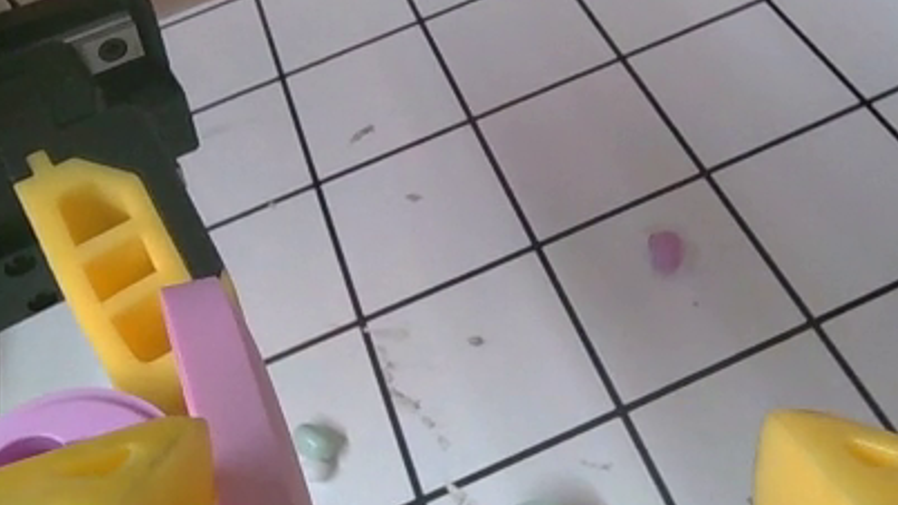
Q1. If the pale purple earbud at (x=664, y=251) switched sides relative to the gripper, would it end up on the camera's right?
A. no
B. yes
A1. A.

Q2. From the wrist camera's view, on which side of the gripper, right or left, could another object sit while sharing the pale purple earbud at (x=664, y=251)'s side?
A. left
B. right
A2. B.

